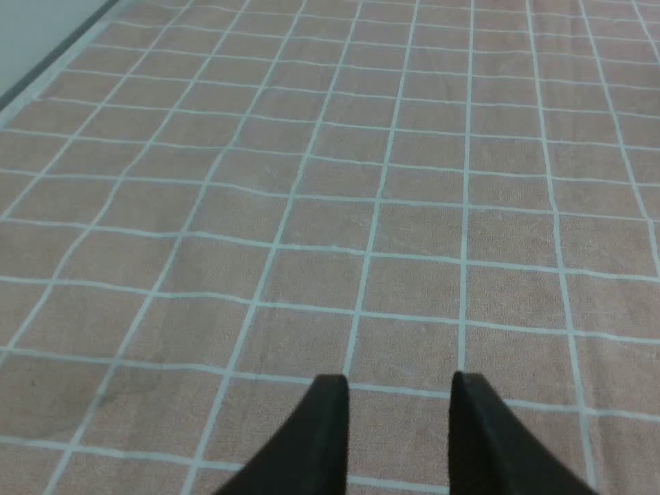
Can you tell if point <265, 336> is closer to the camera than point <648, 457>?
[A] No
[B] Yes
A
Point <75, 401> is how far from the camera?
[A] 25.5 cm
[B] 15.1 cm
A
Give an estimate of the distance between point <487, 37> and point <648, 457>.
[A] 54.4 cm
[B] 36.3 cm
B
Estimate how far point <25, 387> lies from point <265, 336> in the physical scene.
[A] 9.7 cm
[B] 2.8 cm
[C] 5.2 cm
[D] 18.2 cm
A
Give me the direct distance from point <212, 324> to point <278, 249>.
[A] 5.5 cm
[B] 3.0 cm
[C] 10.1 cm
[D] 1.6 cm
A
What's the camera-distance offset of point <487, 37> beyond point <25, 387>?
[A] 23.1 cm
[B] 45.8 cm
[C] 11.7 cm
[D] 5.9 cm
A
Please tell me the depth of point <278, 249> as seen from the camera.
[A] 16.4 cm
[B] 31.7 cm
B
Please report the distance between the lens and point <212, 324>.
[A] 12.9 cm
[B] 28.3 cm
B
